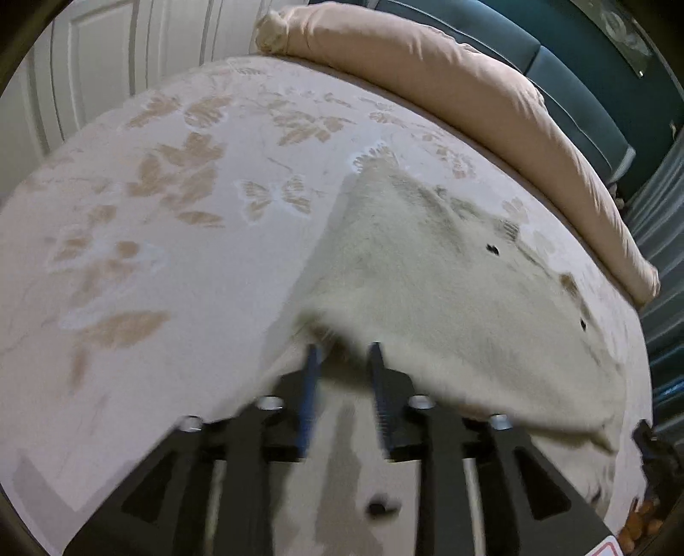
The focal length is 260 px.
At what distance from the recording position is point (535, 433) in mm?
152

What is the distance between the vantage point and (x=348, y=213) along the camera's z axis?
196 mm

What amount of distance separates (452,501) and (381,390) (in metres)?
0.051

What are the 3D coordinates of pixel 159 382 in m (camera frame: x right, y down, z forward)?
(-0.099, 0.051, 0.109)

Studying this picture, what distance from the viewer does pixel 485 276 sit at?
21.6 centimetres

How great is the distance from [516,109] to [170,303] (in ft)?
2.223

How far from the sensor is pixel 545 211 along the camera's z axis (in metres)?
0.445

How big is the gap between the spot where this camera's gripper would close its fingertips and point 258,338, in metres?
0.050

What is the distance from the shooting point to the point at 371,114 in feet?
1.142

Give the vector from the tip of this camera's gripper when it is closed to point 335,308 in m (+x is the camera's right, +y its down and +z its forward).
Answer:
(-0.004, -0.023, 0.016)

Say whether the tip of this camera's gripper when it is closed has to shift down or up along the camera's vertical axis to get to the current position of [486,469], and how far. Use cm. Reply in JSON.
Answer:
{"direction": "down", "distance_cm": 1.8}

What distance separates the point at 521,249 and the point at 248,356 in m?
0.341

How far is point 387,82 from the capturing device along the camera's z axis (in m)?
0.444

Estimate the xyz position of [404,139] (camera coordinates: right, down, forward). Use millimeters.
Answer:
(89, -218, 337)

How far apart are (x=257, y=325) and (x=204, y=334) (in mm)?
32

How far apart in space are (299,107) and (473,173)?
0.289 m

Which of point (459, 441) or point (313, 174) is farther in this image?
point (313, 174)

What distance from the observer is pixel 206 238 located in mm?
159

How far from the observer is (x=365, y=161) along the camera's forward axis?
0.265 metres

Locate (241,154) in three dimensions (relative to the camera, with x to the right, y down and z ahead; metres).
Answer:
(-0.095, -0.124, 0.209)

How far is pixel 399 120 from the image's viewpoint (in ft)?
1.228

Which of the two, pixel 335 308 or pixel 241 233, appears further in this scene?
pixel 241 233

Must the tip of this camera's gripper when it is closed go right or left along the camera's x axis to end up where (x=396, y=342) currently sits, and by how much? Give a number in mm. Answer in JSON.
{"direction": "right", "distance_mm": 31}

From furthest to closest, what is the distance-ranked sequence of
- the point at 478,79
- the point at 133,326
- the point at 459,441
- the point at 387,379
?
the point at 478,79 → the point at 133,326 → the point at 387,379 → the point at 459,441

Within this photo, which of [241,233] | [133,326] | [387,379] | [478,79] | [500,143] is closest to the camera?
[387,379]

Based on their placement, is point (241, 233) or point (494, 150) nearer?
point (241, 233)

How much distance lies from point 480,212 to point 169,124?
1.235ft
